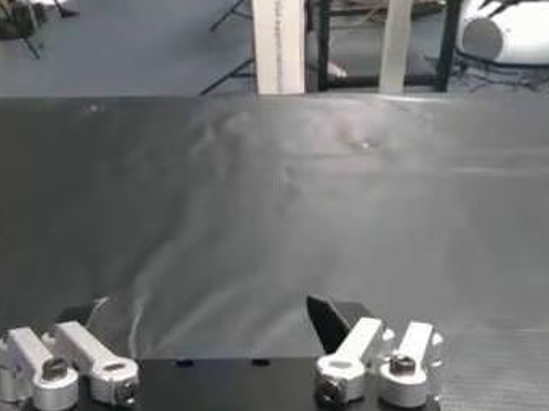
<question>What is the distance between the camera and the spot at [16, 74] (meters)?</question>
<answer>2.833 meters.</answer>
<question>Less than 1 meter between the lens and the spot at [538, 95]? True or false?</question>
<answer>True.</answer>
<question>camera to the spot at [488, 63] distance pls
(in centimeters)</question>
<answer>257.0 centimeters.</answer>
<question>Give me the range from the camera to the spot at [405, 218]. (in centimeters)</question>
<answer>39.2 centimeters.</answer>
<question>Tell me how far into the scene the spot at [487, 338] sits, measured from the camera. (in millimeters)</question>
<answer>308 millimeters.</answer>
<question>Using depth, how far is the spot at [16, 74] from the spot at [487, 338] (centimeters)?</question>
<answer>310.6 centimeters.</answer>
